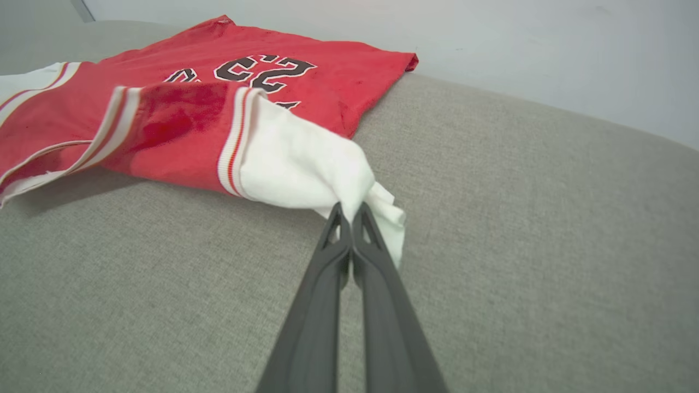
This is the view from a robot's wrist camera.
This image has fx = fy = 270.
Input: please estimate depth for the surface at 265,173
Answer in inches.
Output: 5.1 in or so.
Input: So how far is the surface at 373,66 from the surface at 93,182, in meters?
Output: 0.305 m or so.
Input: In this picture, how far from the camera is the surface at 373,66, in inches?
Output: Somewhere near 13.0 in.
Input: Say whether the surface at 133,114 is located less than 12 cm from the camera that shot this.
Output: Nope
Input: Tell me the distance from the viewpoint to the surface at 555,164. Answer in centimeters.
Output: The camera is 23.2 cm from the surface at 555,164.
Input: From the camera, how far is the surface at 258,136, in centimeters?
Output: I'd estimate 13.3 cm.
